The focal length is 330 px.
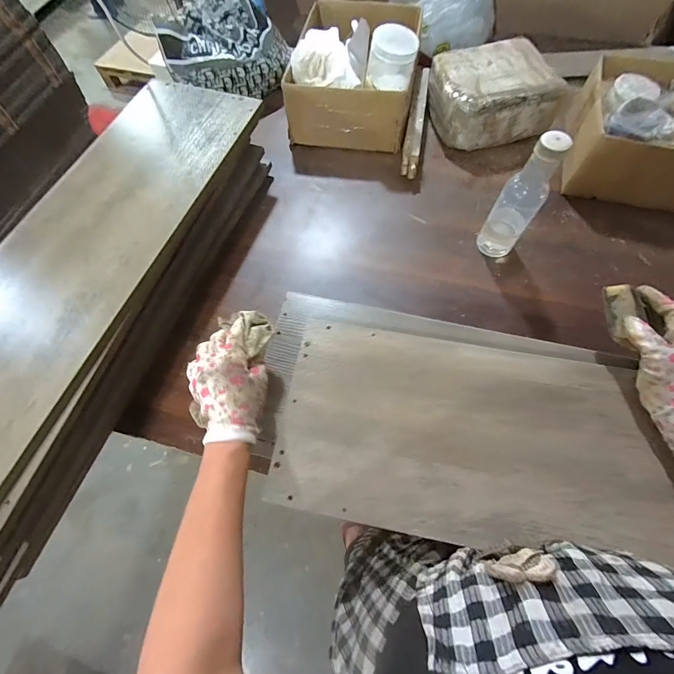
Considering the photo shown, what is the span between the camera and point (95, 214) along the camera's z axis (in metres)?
0.494

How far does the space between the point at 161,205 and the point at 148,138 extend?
0.158 meters

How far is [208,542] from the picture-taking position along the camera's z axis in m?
0.290

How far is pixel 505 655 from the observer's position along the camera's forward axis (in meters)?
0.184

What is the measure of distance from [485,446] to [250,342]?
308 millimetres

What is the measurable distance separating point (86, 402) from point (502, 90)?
33.92 inches

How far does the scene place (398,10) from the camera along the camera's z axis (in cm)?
68.1

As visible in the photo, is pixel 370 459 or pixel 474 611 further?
pixel 370 459

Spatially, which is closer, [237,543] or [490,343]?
[237,543]

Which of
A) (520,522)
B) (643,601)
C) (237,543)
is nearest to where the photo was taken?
(643,601)

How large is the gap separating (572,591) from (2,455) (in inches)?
21.97

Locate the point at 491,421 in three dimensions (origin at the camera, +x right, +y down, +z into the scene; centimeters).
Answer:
(18.9, 10.4, 40.0)

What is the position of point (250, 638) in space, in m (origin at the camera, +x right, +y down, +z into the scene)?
(-0.279, 0.977, 1.054)

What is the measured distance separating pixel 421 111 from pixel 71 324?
0.726m

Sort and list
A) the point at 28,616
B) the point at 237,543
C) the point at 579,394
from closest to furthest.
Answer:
the point at 237,543 → the point at 579,394 → the point at 28,616

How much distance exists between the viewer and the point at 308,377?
43.4cm

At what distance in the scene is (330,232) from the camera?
2.091ft

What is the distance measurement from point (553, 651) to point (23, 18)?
1.604m

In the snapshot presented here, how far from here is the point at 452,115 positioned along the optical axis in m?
0.650

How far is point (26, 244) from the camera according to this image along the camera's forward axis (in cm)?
47.8

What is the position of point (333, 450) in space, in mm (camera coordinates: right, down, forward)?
(-4, 138, 396)

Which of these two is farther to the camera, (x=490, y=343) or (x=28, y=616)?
(x=28, y=616)

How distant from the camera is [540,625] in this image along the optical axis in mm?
196
